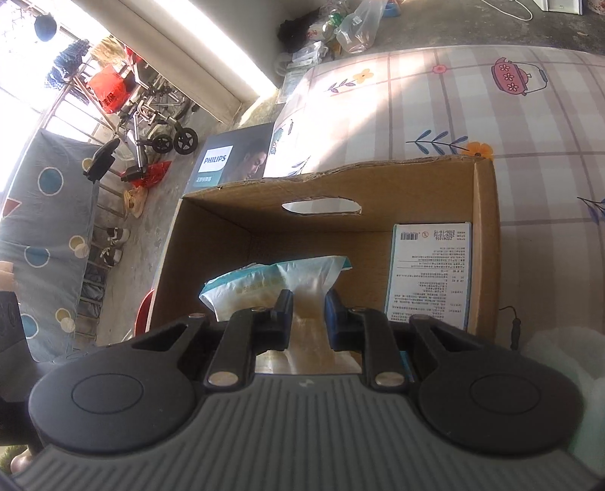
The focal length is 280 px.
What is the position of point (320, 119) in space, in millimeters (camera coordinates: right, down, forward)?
(22, -181, 435)

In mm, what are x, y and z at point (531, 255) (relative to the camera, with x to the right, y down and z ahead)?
(217, 23, 212)

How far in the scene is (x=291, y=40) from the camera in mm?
1420

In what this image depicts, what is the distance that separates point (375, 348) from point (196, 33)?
1549mm

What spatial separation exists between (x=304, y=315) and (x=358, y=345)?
0.04m

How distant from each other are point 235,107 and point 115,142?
1.03 metres

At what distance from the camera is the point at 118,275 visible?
6.193 ft

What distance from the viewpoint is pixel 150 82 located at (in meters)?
1.42

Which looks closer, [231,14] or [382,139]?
[382,139]

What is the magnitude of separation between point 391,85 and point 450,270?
292mm

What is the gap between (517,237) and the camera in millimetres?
226

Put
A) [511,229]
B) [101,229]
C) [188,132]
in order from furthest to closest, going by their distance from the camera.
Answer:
[101,229]
[188,132]
[511,229]

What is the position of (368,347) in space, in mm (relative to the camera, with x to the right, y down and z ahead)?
(17, 32, 72)

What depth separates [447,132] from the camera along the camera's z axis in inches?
11.96

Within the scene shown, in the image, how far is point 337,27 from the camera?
1.21 m

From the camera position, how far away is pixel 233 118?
1.53 metres

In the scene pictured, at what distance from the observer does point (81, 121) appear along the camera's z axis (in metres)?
1.90

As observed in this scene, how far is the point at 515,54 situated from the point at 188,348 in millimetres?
493

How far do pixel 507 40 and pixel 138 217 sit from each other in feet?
8.38

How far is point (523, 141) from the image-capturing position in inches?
9.63

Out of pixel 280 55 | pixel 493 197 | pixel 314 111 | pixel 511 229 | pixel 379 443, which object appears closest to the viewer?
pixel 379 443

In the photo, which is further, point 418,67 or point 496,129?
point 418,67

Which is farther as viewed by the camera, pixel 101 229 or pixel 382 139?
pixel 101 229
